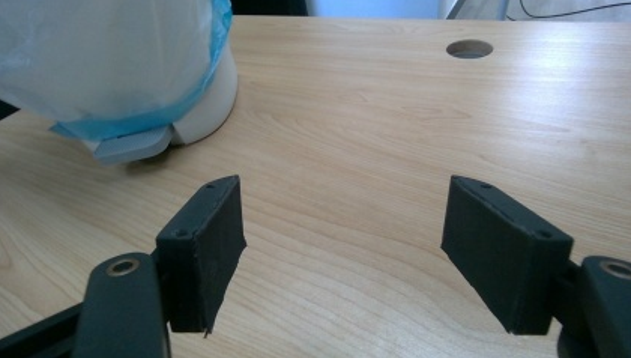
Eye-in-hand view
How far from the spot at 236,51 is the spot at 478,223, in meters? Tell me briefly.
roughly 0.479 m

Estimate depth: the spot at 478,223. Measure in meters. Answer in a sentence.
It's about 0.088 m away.

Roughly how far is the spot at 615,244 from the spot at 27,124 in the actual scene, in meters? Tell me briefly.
Close to 0.619 m.

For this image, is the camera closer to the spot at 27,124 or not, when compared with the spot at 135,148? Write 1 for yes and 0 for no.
0

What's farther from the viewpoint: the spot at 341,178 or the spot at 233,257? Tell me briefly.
Farther: the spot at 341,178

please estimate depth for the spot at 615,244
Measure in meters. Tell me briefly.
0.187 m, roughly.

